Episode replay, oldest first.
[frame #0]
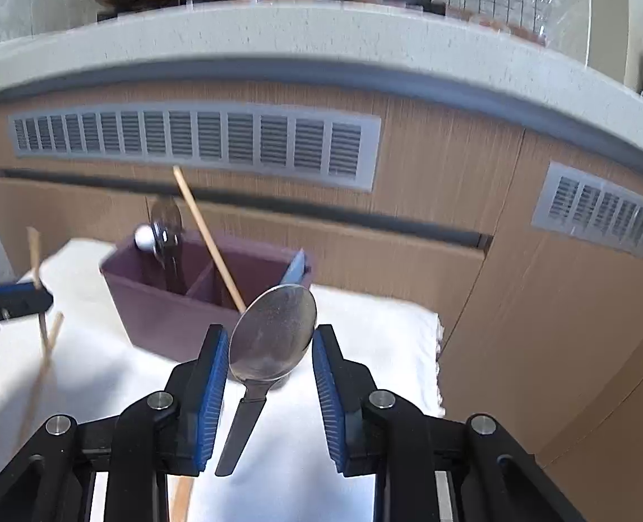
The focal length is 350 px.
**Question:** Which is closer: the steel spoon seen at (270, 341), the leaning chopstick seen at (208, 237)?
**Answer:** The steel spoon.

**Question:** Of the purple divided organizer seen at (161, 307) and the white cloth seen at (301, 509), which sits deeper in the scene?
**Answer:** The purple divided organizer.

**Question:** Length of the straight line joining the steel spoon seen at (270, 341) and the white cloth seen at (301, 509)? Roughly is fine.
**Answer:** 8 inches.

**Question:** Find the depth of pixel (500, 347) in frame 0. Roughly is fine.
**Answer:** 18 inches.

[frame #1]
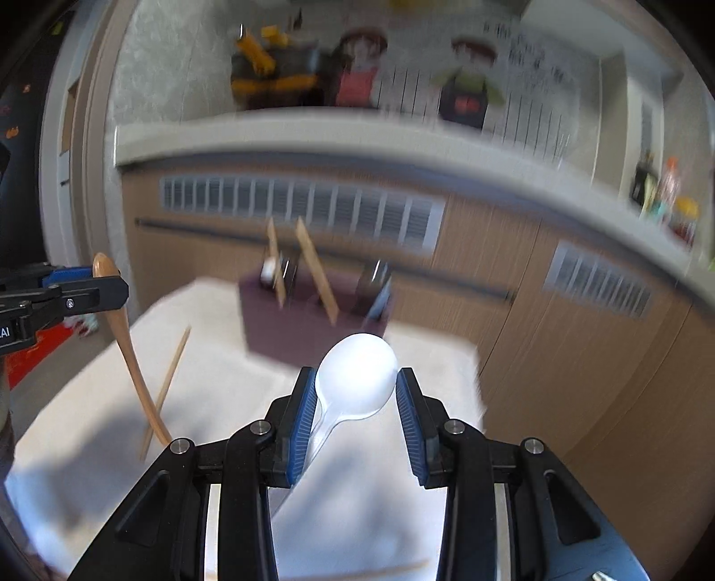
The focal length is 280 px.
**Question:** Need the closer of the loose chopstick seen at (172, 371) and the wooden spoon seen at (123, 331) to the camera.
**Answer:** The wooden spoon.

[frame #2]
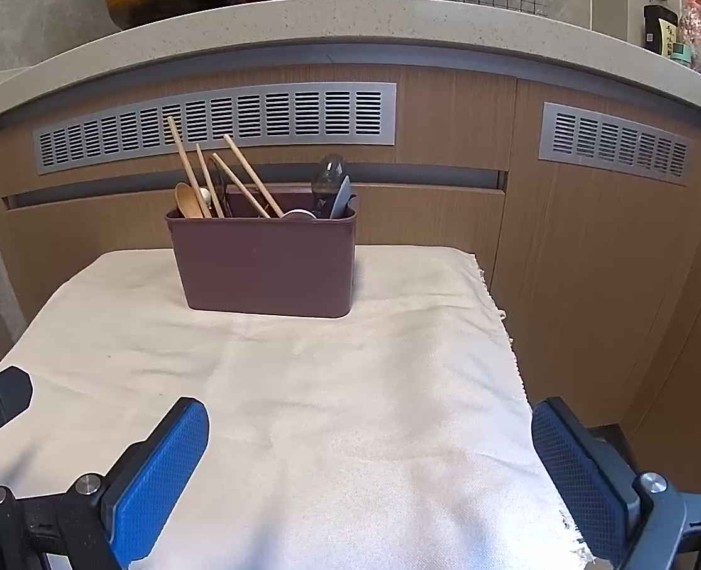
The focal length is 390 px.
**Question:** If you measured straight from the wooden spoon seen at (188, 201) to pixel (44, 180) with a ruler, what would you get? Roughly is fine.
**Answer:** 15 inches.

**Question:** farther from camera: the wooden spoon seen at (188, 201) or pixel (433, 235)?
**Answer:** Pixel (433, 235).

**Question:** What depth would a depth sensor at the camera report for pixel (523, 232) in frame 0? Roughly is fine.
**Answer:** 14 inches.

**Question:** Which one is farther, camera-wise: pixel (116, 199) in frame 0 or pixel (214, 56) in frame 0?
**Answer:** Pixel (116, 199) in frame 0.

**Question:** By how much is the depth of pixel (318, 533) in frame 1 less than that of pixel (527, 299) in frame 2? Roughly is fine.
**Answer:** 15 inches.

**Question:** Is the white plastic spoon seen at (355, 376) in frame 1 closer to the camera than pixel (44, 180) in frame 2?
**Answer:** Yes.

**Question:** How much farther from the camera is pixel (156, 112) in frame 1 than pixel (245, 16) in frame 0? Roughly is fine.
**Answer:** 9 inches.

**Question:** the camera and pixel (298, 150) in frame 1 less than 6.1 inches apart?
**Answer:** No.

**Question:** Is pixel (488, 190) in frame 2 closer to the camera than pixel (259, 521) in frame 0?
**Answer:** No.

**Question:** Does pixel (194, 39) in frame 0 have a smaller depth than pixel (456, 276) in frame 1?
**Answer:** Yes.

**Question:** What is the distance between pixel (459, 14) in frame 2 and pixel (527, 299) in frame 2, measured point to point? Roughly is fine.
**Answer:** 16 inches.

